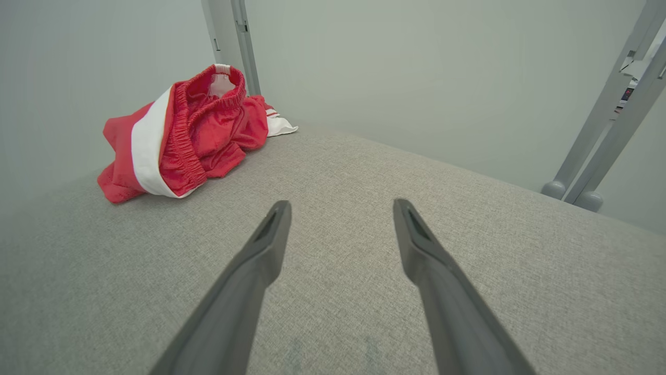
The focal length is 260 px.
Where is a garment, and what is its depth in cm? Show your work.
Pixel: (177, 135)
Opposite edges: (163, 94), (209, 178)
Apparent span = √((209 − 163)² + (178 − 94)²) = 96 px
True span ≈ 11.5 cm
Depth = focal length × true span / apparent span = 260 × 11.5 / 96 = 31.1 cm
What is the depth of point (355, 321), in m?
0.180
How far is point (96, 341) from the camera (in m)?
0.183
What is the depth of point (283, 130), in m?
0.445
